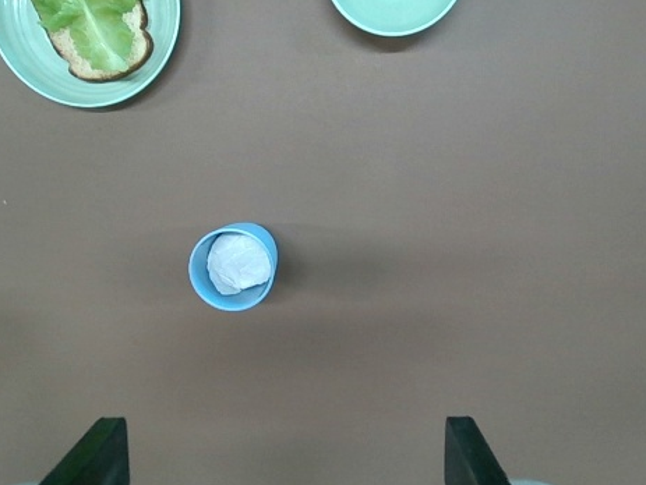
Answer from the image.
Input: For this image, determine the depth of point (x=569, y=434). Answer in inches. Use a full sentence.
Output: The camera is separated from point (x=569, y=434) by 24.9 in.
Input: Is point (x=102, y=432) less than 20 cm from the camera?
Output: Yes.
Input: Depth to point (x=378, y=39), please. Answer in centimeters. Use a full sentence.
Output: The distance from the camera to point (x=378, y=39) is 55.5 cm.
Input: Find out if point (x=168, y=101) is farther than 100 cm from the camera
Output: No.
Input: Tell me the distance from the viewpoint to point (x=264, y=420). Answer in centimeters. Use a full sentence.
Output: The estimated depth of point (x=264, y=420) from the camera is 64.3 cm.
